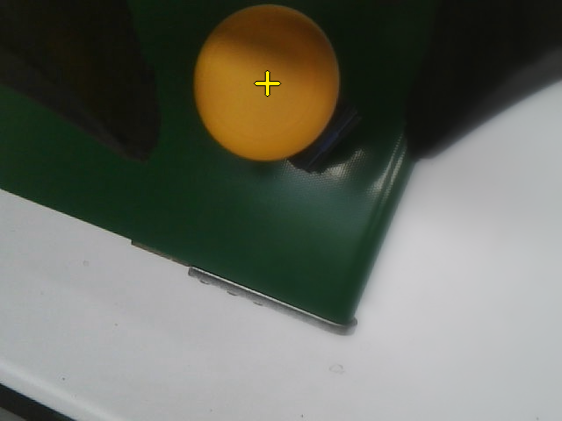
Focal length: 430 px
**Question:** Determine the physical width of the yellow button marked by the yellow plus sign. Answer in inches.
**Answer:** around 1.7 inches

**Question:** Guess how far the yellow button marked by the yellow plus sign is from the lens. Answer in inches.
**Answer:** around 4.6 inches

